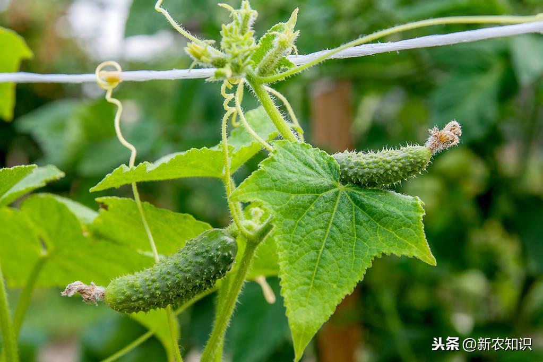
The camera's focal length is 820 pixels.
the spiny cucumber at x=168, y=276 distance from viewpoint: 0.290 m
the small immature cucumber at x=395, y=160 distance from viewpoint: 0.291 m
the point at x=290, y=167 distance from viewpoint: 0.296 m
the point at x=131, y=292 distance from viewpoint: 0.287 m
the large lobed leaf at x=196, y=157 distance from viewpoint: 0.314 m
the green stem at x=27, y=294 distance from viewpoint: 0.391 m
